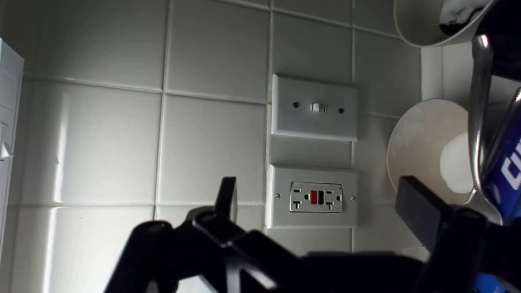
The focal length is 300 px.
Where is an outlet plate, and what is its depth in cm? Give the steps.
Pixel: (311, 220)
Edges: (311, 227), (313, 169)
Apparent span = √((313 - 311)² + (227 - 169)²) = 58 px
True span ≈ 6.6 cm
Depth = focal length × true span / apparent span = 300 × 6.6 / 58 = 34.1 cm
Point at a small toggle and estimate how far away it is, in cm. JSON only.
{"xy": [318, 107], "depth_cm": 35.2}
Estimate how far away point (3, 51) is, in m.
0.207
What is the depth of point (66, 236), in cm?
26.4
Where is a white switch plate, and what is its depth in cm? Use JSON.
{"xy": [285, 118], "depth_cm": 33.6}
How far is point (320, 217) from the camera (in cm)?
34.1
